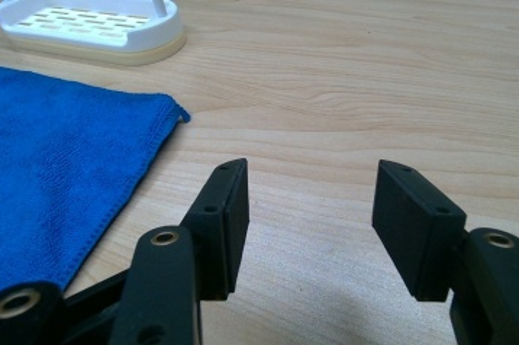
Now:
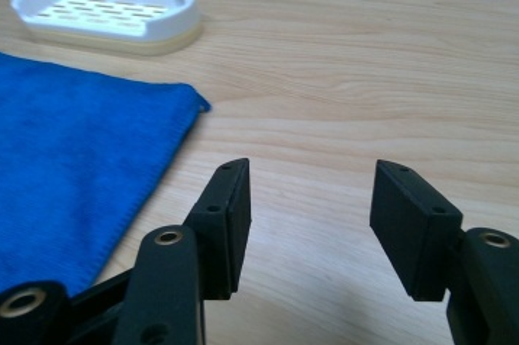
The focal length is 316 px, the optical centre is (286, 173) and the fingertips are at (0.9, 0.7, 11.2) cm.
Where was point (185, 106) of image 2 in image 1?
[163, 116]
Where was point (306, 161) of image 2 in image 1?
[282, 171]
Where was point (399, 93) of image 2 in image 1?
[376, 104]
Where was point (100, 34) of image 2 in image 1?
[82, 43]
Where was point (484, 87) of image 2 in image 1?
[459, 99]
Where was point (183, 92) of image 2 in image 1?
[162, 102]
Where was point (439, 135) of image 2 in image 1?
[415, 146]
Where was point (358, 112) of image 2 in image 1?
[336, 123]
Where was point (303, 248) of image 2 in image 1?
[276, 258]
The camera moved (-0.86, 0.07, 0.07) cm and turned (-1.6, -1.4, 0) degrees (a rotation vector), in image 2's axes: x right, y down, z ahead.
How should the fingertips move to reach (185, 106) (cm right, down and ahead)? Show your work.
Same point in image 1: (163, 116)
Lens distortion: small
Without the rotation = (163, 116) rotated by (1.6, 1.4, 0) degrees = (171, 107)
Disparity in x = 171 - 185 = -14 px
Pixels from centre = 171 - 286 = -115 px
Depth = (focal length * move right - pixels from centre * move ahead) / disparity = (316 * (-0.86) - (-115) * 0.07) / (-14) = (-271.76 - (-8.05)) / (-14) = -263.71 / (-14) = 18.8 cm
Right of the camera = (x - centre x) * depth / focal length = (185 - 286) * 18.8 / 316 = -6.0 cm
Down from the camera = (y - centre y) * depth / focal length = (106 - 173) * 18.8 / 316 = -4.0 cm
From the fingertips = (right, down, depth) - fingertips = (-6.0, -4.0, 18.8) - (0.9, 0.7, 11.2) = (-6.9, -4.7, 7.6) cm
Would the fingertips close on that exact spot? no
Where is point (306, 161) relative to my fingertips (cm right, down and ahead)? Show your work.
Same point in image 1: (282, 171)
Lens distortion: small
Without the rotation = (282, 171) rotated by (1.6, 1.4, 0) degrees = (290, 162)
Disparity in x = 290 - 306 = -16 px
Pixels from centre = 290 - 286 = 4 px
Depth = (focal length * move right - pixels from centre * move ahead) / disparity = (316 * (-0.86) - 4 * 0.07) / (-16) = (-271.76 - 0.28) / (-16) = -272.04 / (-16) = 17.0 cm
Right of the camera = (x - centre x) * depth / focal length = (306 - 286) * 17.0 / 316 = 1.1 cm
Down from the camera = (y - centre y) * depth / focal length = (161 - 173) * 17.0 / 316 = -0.6 cm
From the fingertips = (right, down, depth) - fingertips = (1.1, -0.6, 17.0) - (0.9, 0.7, 11.2) = (0.2, -1.3, 5.8) cm
Would the fingertips close on that exact spot? no
